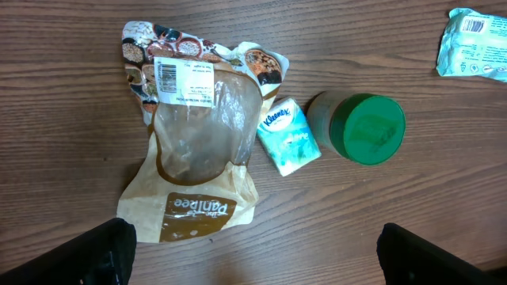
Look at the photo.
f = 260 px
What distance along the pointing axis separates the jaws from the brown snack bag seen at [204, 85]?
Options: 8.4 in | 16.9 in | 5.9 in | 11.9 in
5.9 in
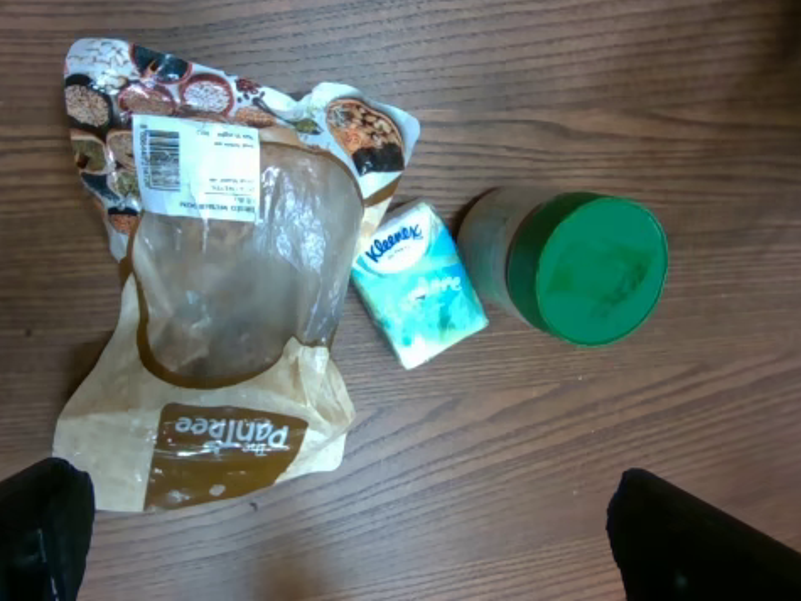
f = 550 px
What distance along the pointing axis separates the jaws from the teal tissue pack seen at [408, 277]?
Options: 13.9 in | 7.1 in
7.1 in
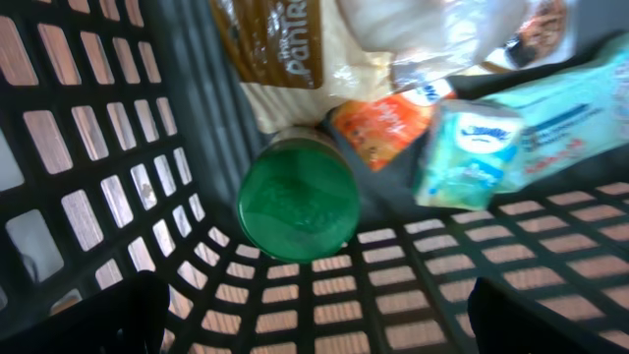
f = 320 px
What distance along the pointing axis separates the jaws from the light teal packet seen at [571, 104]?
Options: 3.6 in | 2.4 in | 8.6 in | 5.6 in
5.6 in
